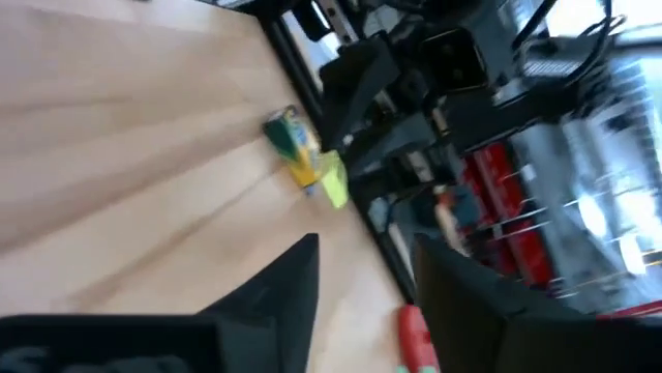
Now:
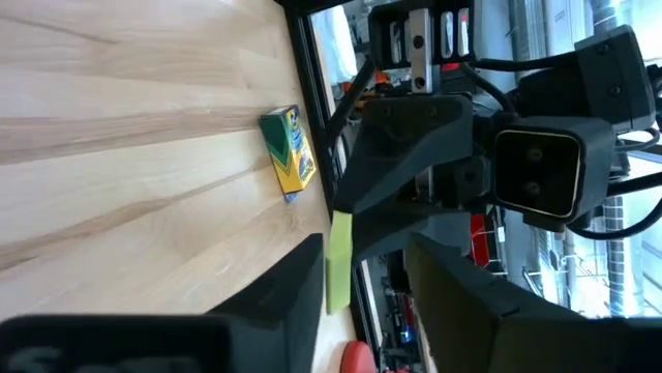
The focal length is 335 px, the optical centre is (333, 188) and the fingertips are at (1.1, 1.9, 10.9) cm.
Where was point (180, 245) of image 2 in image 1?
[227, 253]
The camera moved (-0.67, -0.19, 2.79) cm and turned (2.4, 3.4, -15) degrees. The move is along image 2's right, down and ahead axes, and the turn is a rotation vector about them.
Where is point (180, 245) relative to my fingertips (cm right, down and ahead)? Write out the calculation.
Match in image 1: (227, 253)
Lens distortion: small
With the camera's turn undone = (227, 253) rotated by (-2.4, -3.4, 15) degrees = (188, 236)
Parallax in y = 236 - 245 = -9 px, too small to triangulate
Estimated depth: about 25.8 cm
Right of the camera = (x - centre x) * depth / focal length = (180 - 333) * 25.8 / 335 = -11.8 cm
Down from the camera = (y - centre y) * depth / focal length = (245 - 188) * 25.8 / 335 = 4.4 cm
Offset = (right, down, depth) - fingertips = (-11.8, 4.4, 25.8) - (1.1, 1.9, 10.9) = (-12.9, 2.5, 14.9) cm
Between the fingers? no
